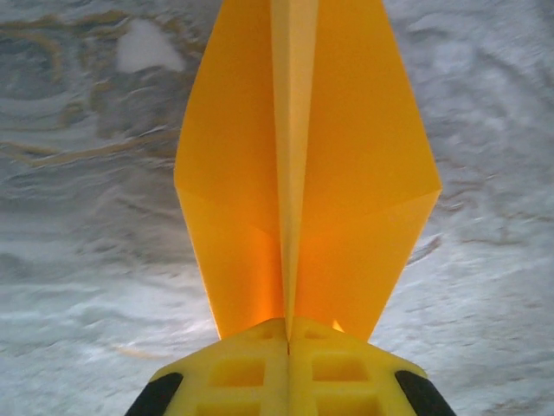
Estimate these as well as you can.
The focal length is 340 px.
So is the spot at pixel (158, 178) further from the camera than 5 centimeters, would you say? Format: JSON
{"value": true}

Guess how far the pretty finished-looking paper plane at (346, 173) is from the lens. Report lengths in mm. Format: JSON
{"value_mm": 94}

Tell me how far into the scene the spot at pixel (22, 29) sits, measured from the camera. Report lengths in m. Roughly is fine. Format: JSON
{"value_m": 0.11}

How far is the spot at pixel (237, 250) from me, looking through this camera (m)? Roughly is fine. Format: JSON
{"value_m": 0.10}

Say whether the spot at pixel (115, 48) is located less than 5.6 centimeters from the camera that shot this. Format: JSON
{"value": false}

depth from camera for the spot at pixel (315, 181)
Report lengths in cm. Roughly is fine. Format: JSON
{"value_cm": 9}

